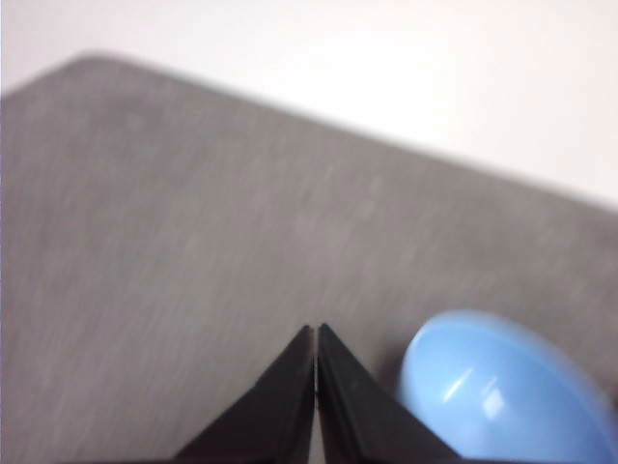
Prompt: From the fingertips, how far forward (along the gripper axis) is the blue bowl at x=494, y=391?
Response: Roughly 15.1 cm.

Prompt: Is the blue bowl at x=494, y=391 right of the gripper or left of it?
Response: Right.

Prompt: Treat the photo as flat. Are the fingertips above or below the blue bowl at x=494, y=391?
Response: Above.

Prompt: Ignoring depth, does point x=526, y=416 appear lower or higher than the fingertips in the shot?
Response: Lower.

